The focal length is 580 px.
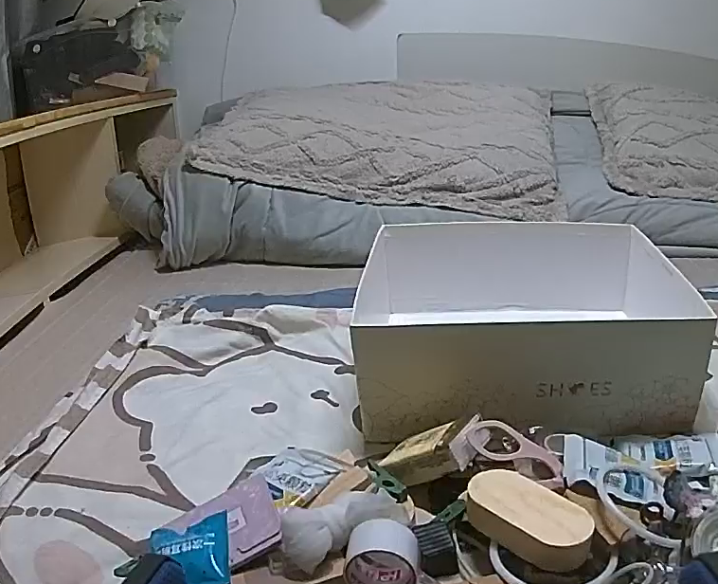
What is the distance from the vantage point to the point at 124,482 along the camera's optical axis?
1.431 feet

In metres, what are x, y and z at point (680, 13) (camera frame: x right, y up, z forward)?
(0.775, 0.752, 1.203)

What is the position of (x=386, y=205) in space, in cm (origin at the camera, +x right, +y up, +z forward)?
(4.7, 15.2, 101.3)

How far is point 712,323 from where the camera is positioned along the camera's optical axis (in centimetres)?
41.3

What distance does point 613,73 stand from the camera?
1.270 metres

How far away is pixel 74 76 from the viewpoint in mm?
1172

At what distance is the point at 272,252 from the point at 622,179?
0.664 m

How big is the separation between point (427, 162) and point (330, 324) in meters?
0.456

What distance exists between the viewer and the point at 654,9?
47.62 inches

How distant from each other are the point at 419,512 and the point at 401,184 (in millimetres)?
716

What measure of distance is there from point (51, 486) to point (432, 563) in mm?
318

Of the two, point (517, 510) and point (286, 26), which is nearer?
point (517, 510)

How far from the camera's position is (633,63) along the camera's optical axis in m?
1.255

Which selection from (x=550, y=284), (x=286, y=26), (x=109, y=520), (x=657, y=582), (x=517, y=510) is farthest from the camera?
(x=286, y=26)

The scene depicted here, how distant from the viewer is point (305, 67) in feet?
4.465

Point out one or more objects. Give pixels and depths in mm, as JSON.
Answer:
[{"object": "open white shoe box", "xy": [529, 351], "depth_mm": 444}, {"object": "oval wooden case", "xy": [529, 526], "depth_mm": 312}]

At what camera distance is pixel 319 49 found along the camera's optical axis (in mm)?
1340

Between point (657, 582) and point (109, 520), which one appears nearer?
point (657, 582)
